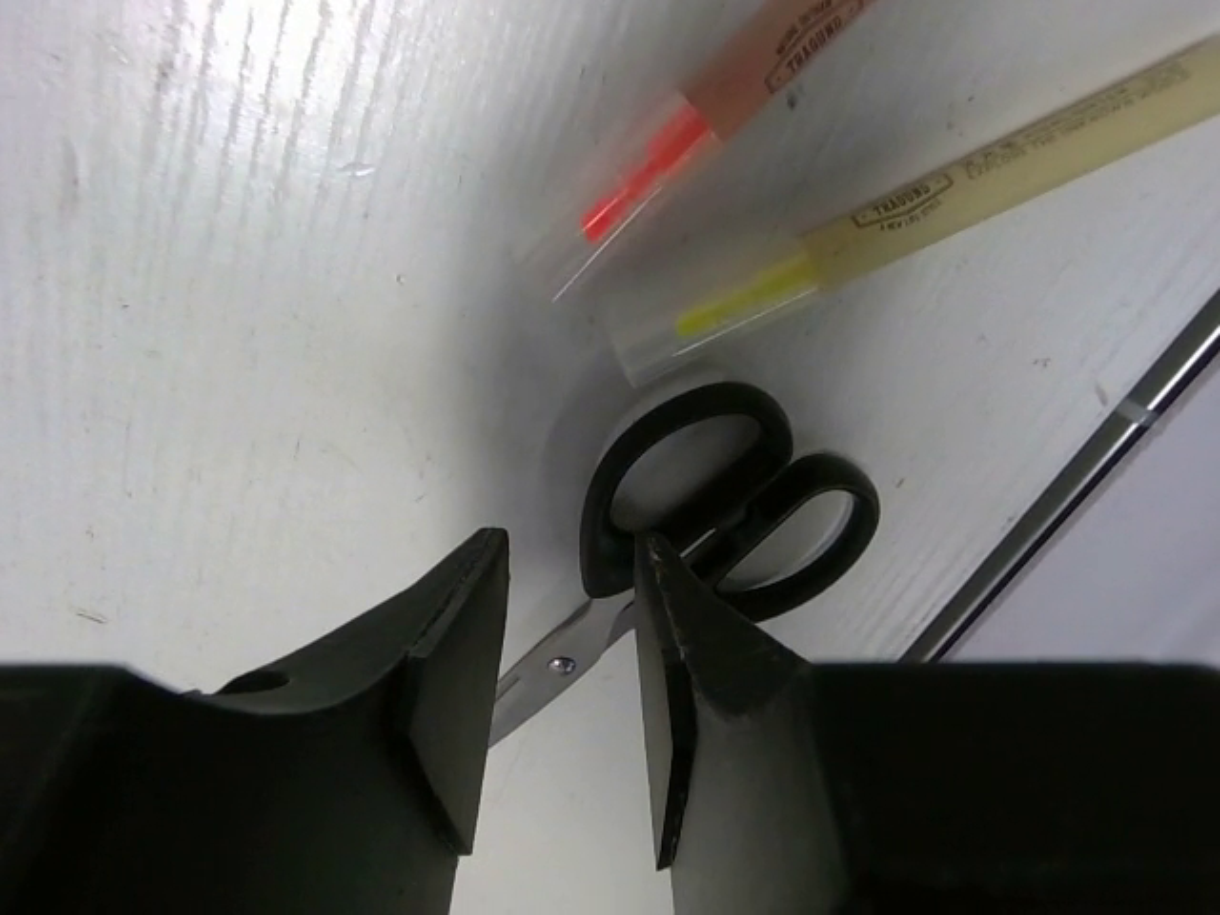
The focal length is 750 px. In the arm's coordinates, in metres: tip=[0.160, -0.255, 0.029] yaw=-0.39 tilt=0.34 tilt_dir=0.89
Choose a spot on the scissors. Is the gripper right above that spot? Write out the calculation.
Scissors: at (717, 525)
Spot straight below the gripper: (563, 495)
Error right in the picture ≈ 0.034 m
Error up in the picture ≈ -0.006 m
Picture right, in the arm's axes = (cos(yaw), sin(yaw)) = (cos(-0.39), sin(-0.39)) = (0.925, -0.380)
Picture up, in the arm's axes = (-sin(yaw), cos(yaw)) = (0.380, 0.925)
Move = error right · picture right + error up · picture up = 0.034 · (0.925, -0.380) + (-0.006) · (0.380, 0.925) = (0.029, -0.018) m
New position = tip + move = (0.160, -0.255) + (0.029, -0.018) = (0.189, -0.273) m
Length of the move = √(0.029² + (-0.018)²) = 0.034 m
Lined up (within 0.02 m)? 0.034 ≥ 0.02, so no
